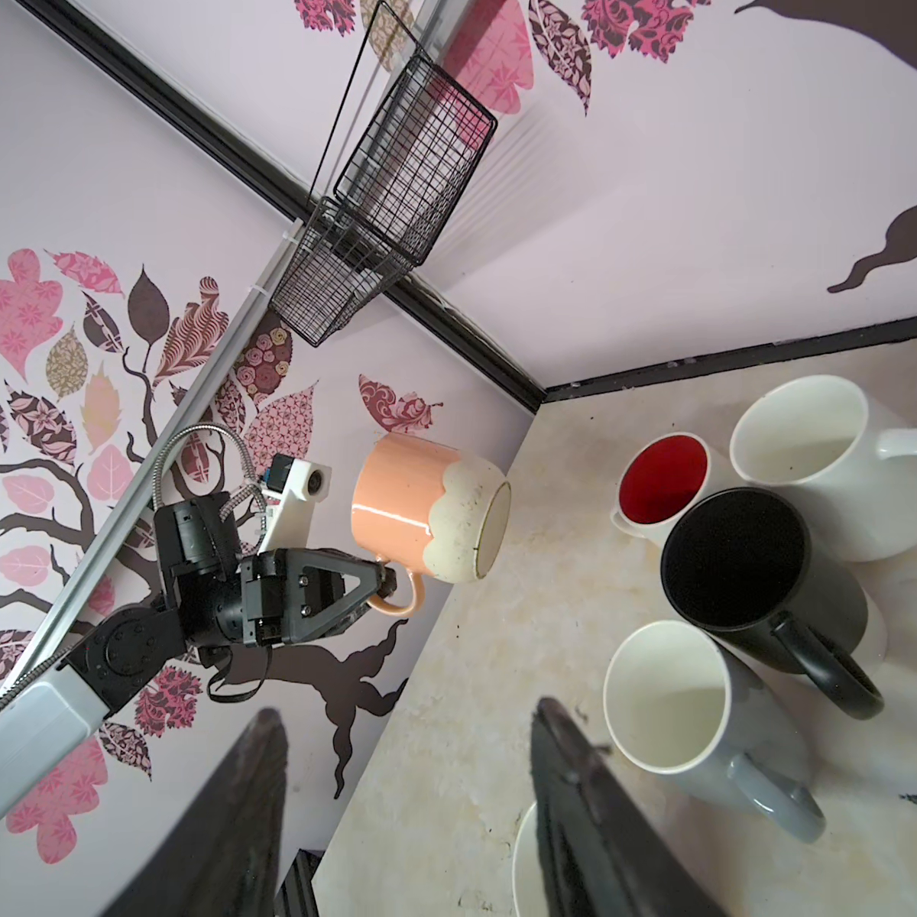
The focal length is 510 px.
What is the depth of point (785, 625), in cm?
26.8
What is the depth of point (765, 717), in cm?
27.4
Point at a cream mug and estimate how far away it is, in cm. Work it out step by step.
Pixel: (433, 498)
Endpoints: (351, 511), (496, 554)
Span in the image = √((496 − 351)² + (554 − 511)²) = 151 px
Real span ≈ 10.1 cm
Distance = focal length × real span / span in the image = 510 × 10.1 / 151 = 34.1 cm
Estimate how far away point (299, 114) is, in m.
0.62
